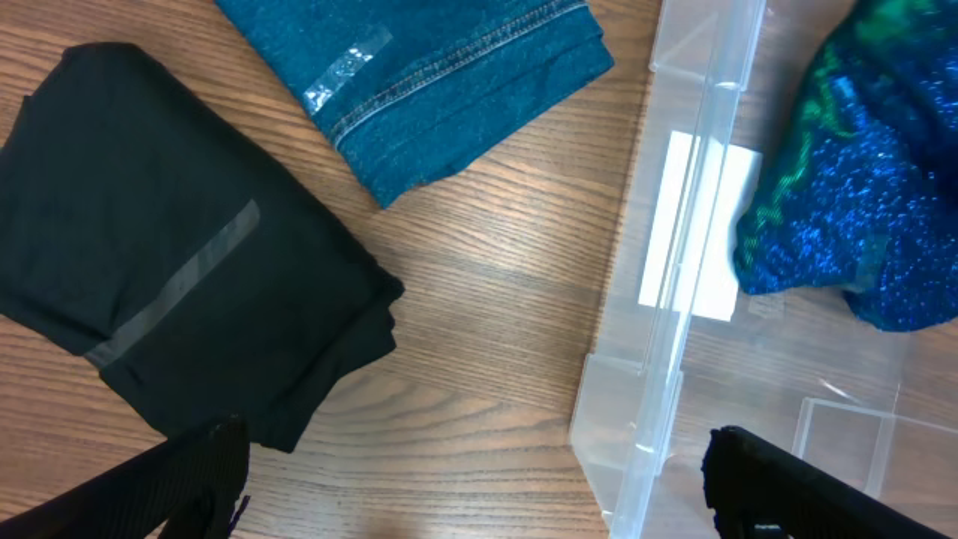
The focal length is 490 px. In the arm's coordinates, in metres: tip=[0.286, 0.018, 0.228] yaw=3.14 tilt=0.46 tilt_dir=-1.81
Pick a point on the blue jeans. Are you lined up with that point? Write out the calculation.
Blue jeans: at (421, 77)
Going straight down, the gripper lands at: (440, 317)
Offset right in the image ≈ -0.013 m
Offset up in the image ≈ 0.145 m
Image right, in the arm's axes = (cos(yaw), sin(yaw)) = (cos(3.14), sin(3.14)) = (-1.000, 0.002)
Image up, in the arm's axes = (-sin(yaw), cos(yaw)) = (-0.002, -1.000)
Move = offset right * image right + offset up * image up = -0.013 * (-1.000, 0.002) + 0.145 * (-0.002, -1.000) = (0.013, -0.145) m
Goal = tip + move = (0.286, 0.018) + (0.013, -0.145) = (0.299, -0.127) m
Length of the move = sqrt(0.013^2 + (-0.145)^2) = 0.146 m
Lined up (within 0.02 m)? 0.146 >= 0.02, so no
